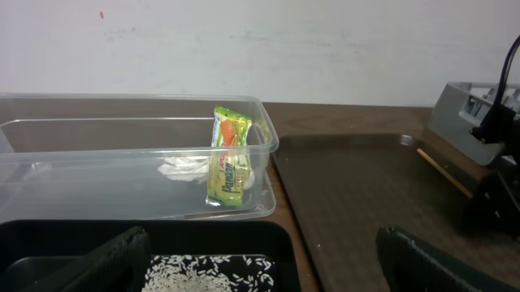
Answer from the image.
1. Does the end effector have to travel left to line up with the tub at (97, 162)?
Yep
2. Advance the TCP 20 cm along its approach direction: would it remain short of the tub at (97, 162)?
Nope
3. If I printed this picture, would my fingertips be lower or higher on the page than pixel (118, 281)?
Higher
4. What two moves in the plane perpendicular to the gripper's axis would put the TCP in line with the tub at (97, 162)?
14.8 cm to the left, 4.5 cm down
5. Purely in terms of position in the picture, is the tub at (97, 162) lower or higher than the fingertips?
Higher
